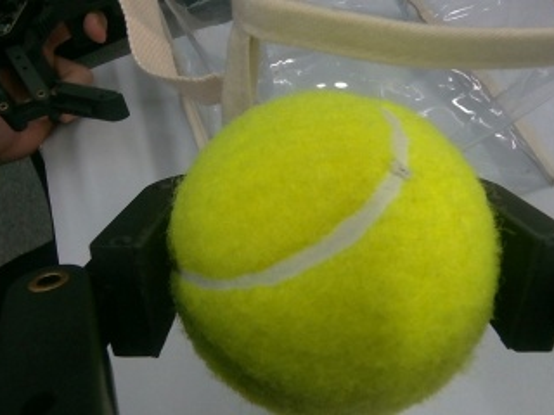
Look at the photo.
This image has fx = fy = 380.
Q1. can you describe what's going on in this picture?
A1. a fuzzy yellow tennis ball is held between two black gripper jaws, over a pale surface. behind it there are off-white fabric straps and some clear plastic. at the top left, part of a hand is visible near another black mechanical piece.

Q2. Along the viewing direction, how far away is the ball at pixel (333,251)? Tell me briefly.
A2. Somewhere near 6.2 cm.

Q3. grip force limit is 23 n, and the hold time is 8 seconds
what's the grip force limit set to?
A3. the grip force limit is 23 n.

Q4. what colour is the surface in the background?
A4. white or pale grey

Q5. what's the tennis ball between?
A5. the two black gripper jaws

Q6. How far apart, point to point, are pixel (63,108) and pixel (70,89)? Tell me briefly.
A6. Looks like 1.4 cm.

